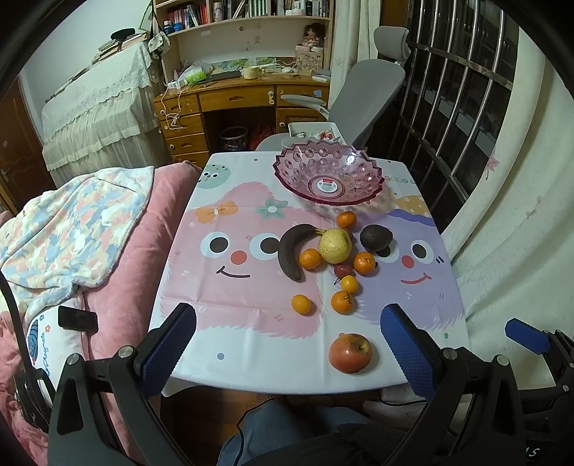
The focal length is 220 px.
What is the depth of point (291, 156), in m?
0.566
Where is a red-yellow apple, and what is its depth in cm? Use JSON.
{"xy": [351, 350], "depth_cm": 28.9}
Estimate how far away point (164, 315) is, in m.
0.367
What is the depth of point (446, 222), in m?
0.588
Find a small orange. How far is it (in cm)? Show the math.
Pixel: (341, 301)
Endpoints: (330, 302), (353, 302)
Apparent size = 353 − 330 = 23 px
True size ≈ 3.9 cm
Depth = focal length × true size ÷ apparent size = 220 × 3.9 ÷ 23 = 37.3 cm
